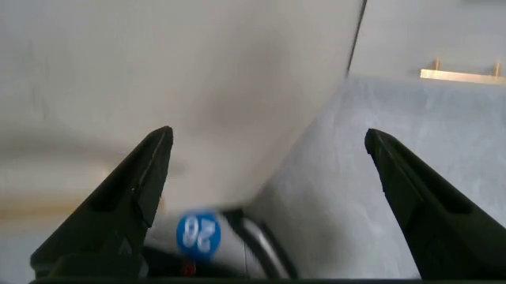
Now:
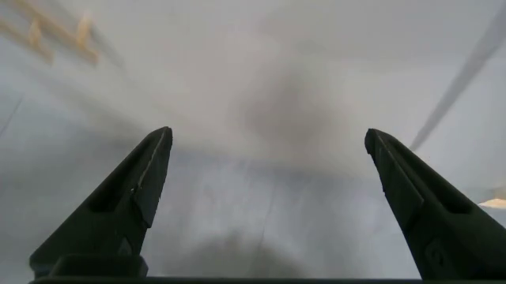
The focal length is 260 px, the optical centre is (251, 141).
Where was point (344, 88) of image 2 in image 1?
out of view
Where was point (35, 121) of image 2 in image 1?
[0, 17]
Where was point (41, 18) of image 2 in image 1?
out of view
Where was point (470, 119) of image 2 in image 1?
out of view
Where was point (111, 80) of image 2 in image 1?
out of view
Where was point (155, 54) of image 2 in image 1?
out of view
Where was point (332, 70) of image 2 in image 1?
out of view
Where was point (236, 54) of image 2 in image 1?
out of view
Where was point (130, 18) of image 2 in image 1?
out of view
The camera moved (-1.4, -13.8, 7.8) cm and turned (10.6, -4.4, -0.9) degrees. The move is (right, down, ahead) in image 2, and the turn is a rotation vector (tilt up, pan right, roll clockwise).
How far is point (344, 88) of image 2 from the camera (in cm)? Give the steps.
Match in image 1: out of view, so can't triangulate
Depth by eye ≈ 28.7 cm
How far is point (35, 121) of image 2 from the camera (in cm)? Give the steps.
Match in image 1: (0, 17)
Lens distortion: small
Without the rotation = (0, 17) rotated by (-10.6, 4.4, 0.9) degrees = (51, 74)
Shift in y = 74 - 121 = -47 px
Pixels from centre = 74 - 141 = -67 px
Depth = (focal length * move down - pixels from centre * move ahead) / shift = (260 * (-13.8) - (-67) * 7.8) / (-47) = (-3588 - (-522.6)) / (-47) = -3065.4 / (-47) = 65.2 cm
